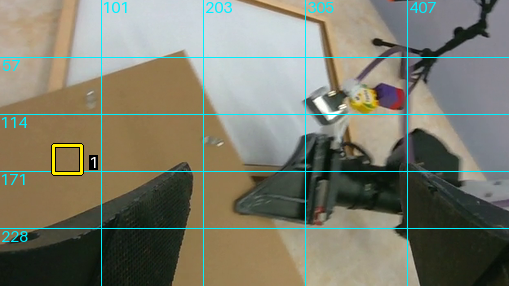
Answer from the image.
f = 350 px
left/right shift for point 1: left: 9 inches
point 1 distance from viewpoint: 13 inches
